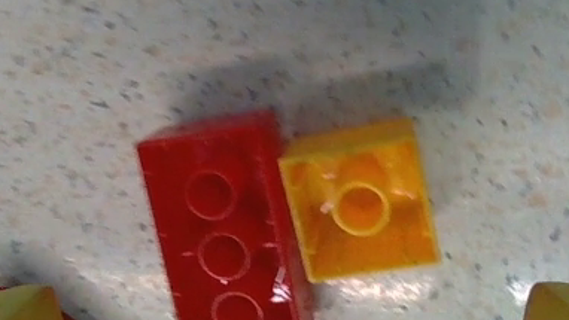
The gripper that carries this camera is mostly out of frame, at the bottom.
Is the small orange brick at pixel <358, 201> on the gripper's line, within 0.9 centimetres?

No

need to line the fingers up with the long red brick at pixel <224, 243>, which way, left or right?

Left

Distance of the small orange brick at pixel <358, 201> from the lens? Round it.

14 centimetres

